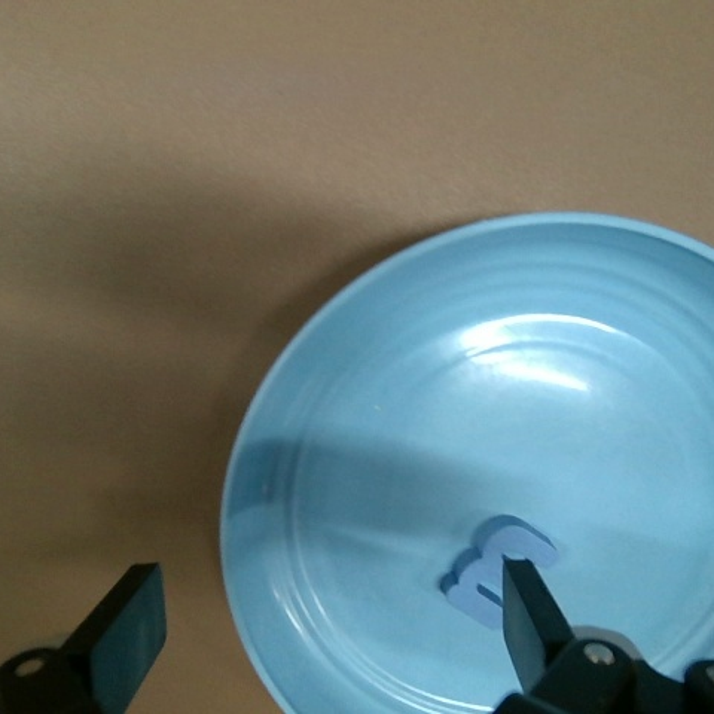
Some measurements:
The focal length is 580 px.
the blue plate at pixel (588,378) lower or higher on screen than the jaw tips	higher
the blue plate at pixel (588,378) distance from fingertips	10 centimetres
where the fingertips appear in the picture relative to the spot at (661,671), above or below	above
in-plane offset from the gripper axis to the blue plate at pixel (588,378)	right by 8 centimetres; up by 5 centimetres
